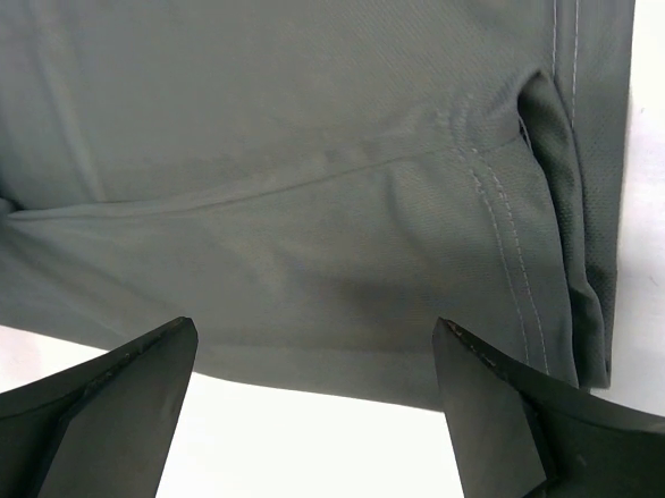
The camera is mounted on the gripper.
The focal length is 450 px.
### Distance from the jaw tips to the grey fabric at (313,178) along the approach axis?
7.7 centimetres

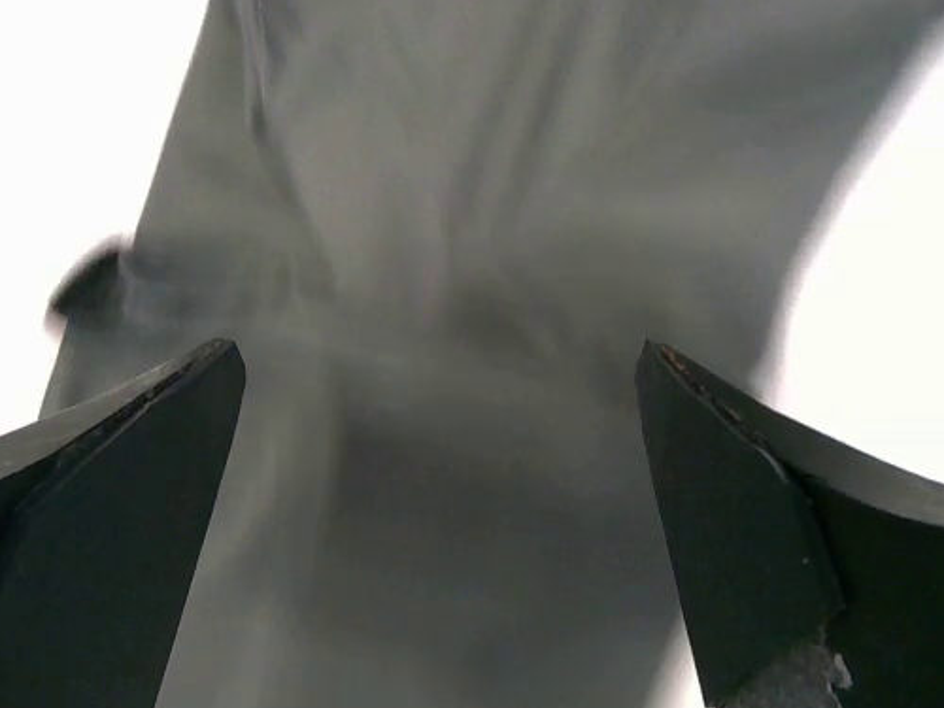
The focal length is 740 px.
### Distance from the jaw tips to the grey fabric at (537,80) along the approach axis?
10.6 centimetres

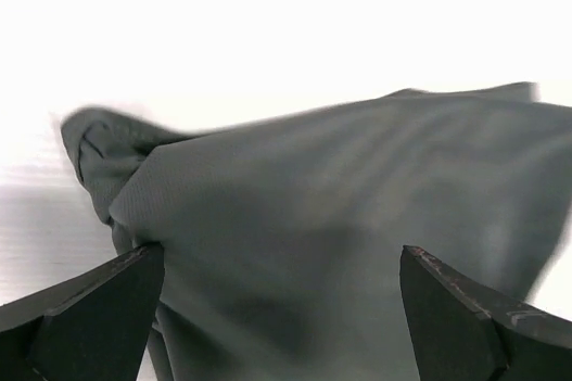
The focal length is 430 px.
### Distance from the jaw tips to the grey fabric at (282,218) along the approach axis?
3.2 centimetres

